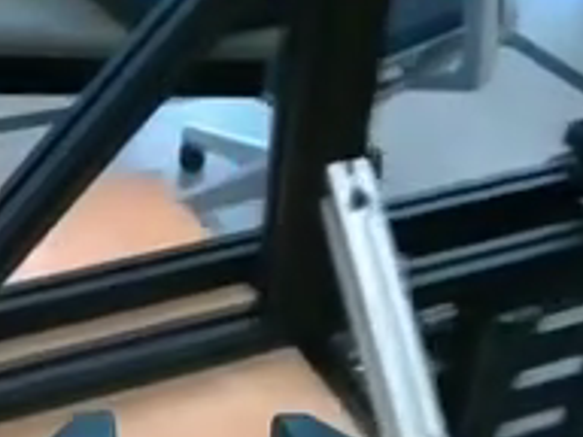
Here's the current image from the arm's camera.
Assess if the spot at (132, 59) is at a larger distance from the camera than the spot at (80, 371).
No.
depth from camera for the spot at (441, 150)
About 217.9cm.
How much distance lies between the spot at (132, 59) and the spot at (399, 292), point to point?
About 15.0cm.
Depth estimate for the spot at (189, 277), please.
About 47.6cm.
